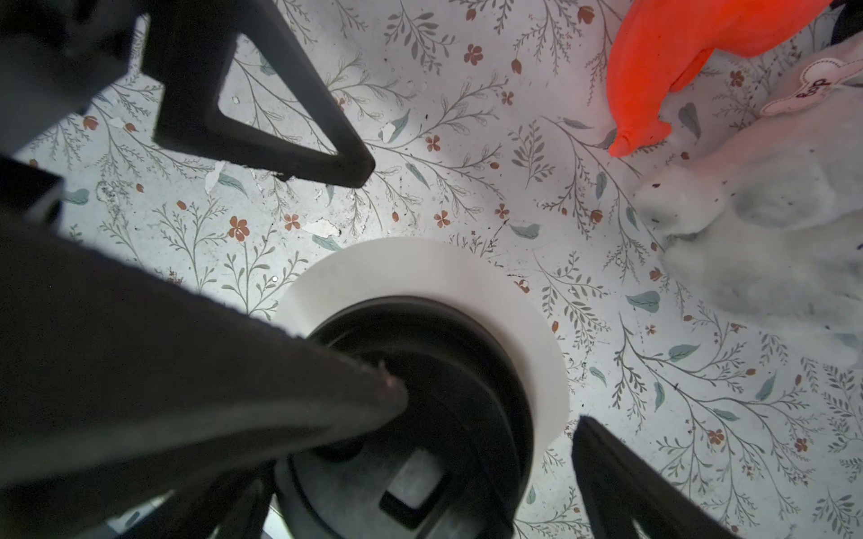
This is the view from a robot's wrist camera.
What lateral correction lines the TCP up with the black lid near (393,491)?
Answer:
left by 0.4 in
